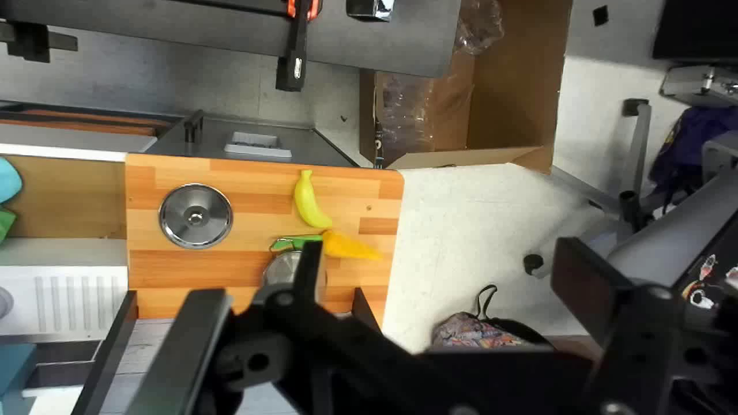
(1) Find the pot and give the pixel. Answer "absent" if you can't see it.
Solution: x=282, y=268
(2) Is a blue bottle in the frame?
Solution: Nope
